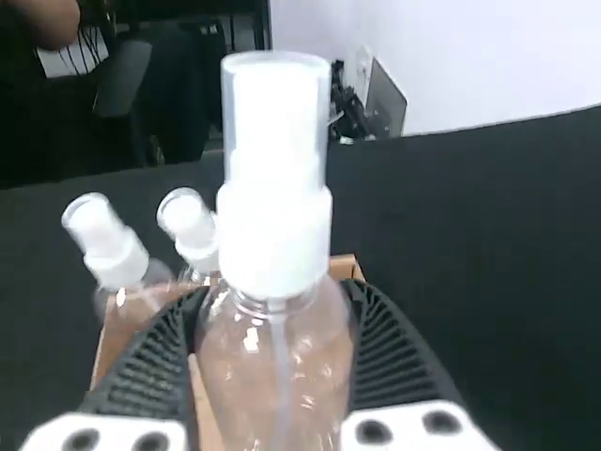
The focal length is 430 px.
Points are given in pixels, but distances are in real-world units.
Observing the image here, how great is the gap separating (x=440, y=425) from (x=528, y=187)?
35.6 centimetres

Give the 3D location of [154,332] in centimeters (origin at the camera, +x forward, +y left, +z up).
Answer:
(10.3, 3.4, -2.7)

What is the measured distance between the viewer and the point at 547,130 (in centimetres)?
43.0

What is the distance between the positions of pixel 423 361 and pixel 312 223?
1.50 inches

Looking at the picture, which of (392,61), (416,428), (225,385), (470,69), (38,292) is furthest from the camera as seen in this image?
(392,61)

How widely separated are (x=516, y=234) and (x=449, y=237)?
5.3 centimetres

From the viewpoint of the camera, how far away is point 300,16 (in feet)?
4.979

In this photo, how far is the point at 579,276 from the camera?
0.314 m

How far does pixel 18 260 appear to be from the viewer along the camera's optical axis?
1.071ft

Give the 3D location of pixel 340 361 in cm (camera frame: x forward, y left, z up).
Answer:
(10.9, -1.2, -3.6)

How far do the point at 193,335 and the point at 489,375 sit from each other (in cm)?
22.0

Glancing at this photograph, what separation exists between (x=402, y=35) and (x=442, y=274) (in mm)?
907

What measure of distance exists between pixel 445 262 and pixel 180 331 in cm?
26.3

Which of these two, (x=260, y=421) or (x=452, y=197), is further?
(x=452, y=197)

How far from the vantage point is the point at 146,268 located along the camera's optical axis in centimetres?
22.2

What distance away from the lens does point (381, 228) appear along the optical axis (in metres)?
0.352

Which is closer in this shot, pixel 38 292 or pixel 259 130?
pixel 259 130

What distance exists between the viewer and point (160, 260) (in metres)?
0.332

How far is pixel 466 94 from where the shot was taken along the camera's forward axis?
83.5 centimetres

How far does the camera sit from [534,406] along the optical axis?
9.83 inches

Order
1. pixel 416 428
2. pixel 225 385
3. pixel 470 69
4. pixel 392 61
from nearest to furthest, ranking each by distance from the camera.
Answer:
pixel 416 428 → pixel 225 385 → pixel 470 69 → pixel 392 61

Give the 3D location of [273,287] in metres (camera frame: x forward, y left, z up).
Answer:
(0.098, 0.005, -0.016)
